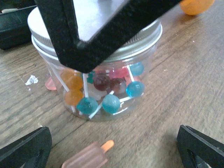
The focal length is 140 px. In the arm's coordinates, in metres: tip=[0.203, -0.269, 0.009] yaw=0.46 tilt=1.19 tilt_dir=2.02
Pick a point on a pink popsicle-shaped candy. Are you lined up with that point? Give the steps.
Pink popsicle-shaped candy: at (86, 159)
Where the gripper would land if it went straight down: (114, 135)
Offset right in the image ≈ -0.019 m
Offset up in the image ≈ -0.014 m
Image right, in the arm's axes = (cos(yaw), sin(yaw)) = (cos(0.46), sin(0.46)) = (0.896, 0.444)
Image up, in the arm's axes = (-sin(yaw), cos(yaw)) = (-0.444, 0.896)
Move = offset right * image right + offset up * image up = -0.019 * (0.896, 0.444) + (-0.014) * (-0.444, 0.896) = (-0.011, -0.021) m
Target = tip + move = (0.203, -0.269) + (-0.011, -0.021) = (0.192, -0.290) m
Distance to move = sqrt((-0.011)^2 + (-0.021)^2) = 0.024 m
Lined up (within 0.02 m)? 0.024 >= 0.02, so no
